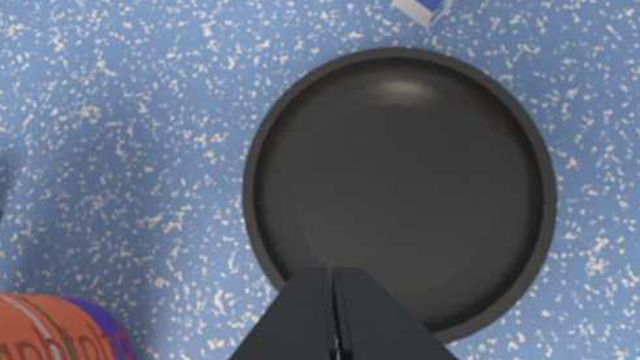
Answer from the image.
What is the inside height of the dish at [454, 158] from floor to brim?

around 1.3 cm

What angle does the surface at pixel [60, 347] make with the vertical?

around 0 degrees

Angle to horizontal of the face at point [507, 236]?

around 32 degrees

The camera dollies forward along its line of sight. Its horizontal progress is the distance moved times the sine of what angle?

around 14 degrees

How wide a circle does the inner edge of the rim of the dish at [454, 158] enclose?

around 9.5 cm

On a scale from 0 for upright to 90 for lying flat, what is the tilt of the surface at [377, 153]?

around 90 degrees

